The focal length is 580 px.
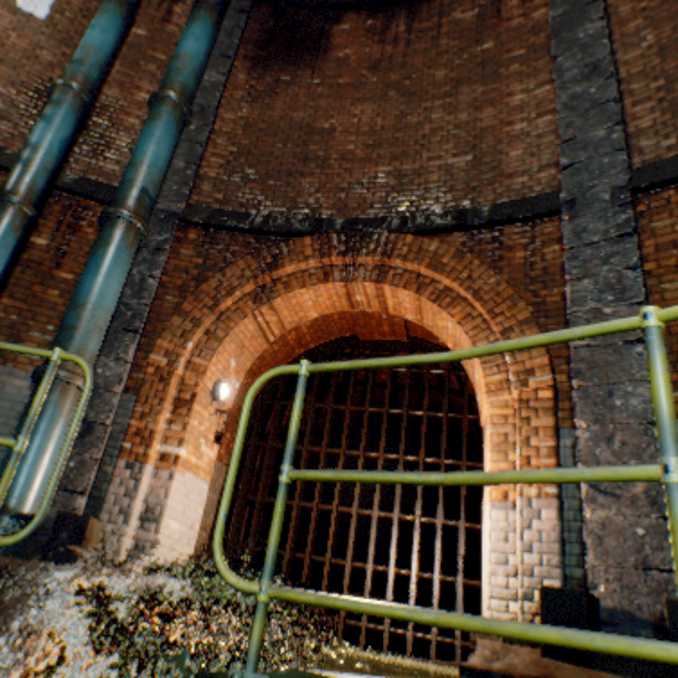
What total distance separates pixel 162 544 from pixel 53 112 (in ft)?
18.2

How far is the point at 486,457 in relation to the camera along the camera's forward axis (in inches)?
241

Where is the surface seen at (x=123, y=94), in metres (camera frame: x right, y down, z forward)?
(-3.30, -3.73, 8.33)

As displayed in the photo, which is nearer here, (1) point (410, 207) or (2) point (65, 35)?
(1) point (410, 207)

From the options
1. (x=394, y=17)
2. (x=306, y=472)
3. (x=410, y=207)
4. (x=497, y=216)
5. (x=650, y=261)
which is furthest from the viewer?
(x=394, y=17)

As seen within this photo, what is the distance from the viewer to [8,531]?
5.25 meters

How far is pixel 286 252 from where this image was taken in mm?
7398

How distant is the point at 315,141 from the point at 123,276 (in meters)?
3.59

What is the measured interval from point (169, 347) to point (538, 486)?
4210 millimetres

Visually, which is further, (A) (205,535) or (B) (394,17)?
(B) (394,17)

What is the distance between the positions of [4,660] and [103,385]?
410cm

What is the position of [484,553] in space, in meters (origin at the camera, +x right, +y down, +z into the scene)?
(1.38, 2.05, 5.81)

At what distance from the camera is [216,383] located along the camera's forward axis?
700 cm

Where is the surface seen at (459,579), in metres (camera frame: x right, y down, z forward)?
(1.55, 3.16, 7.93)

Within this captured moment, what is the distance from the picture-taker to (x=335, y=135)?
27.8ft

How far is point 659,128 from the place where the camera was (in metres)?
6.43

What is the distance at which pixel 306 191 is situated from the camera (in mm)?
8026

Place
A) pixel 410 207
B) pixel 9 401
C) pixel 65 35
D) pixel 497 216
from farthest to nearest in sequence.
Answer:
pixel 65 35, pixel 410 207, pixel 497 216, pixel 9 401

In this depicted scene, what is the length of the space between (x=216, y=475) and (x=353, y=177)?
4.92 metres

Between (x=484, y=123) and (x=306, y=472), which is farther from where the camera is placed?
(x=484, y=123)

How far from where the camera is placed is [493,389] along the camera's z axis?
19.9 feet

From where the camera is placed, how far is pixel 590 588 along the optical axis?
4738 mm

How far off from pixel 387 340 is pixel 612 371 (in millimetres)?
4645
